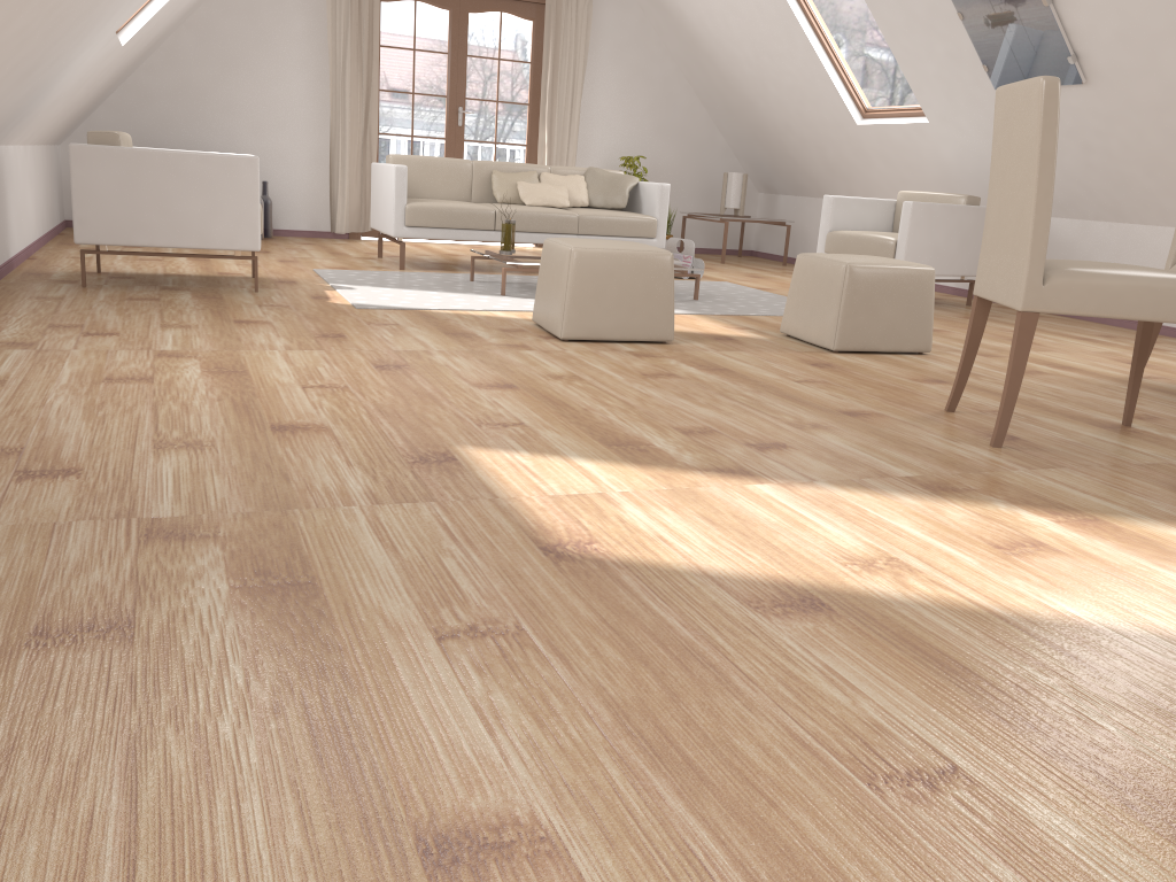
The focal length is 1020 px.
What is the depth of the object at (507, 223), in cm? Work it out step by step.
Opposite edges: (506, 199), (503, 254)
Physical span ≈ 30.6 cm
Span in pixels = √((506 - 503)² + (254 - 199)²) = 55 px
Distance from the camera = focal length · physical span / span in pixels = 1020 · 30.6 / 55 = 567.5 cm
